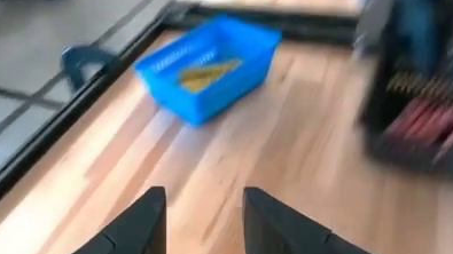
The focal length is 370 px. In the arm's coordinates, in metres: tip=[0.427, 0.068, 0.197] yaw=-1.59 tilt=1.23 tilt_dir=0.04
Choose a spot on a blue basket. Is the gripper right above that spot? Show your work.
Blue basket: at (226, 39)
Where the gripper would land: below the image
Error right in the image ≈ 0.039 m
Error up in the image ≈ 0.423 m
Image right, in the arm's axes = (cos(yaw), sin(yaw)) = (cos(-1.59), sin(-1.59)) = (-0.019, -1.000)
Image up, in the arm's axes = (-sin(yaw), cos(yaw)) = (1.000, -0.019)
Move = error right × image right + error up × image up = 0.039 × (-0.019, -1.000) + 0.423 × (1.000, -0.019) = (0.422, -0.047) m
Goal = tip + move = (0.427, 0.068) + (0.422, -0.047) = (0.849, 0.021) m
Length of the move = √(0.422² + (-0.047)²) = 0.425 m
Lined up (within 0.02 m)? 0.425 ≥ 0.02, so no
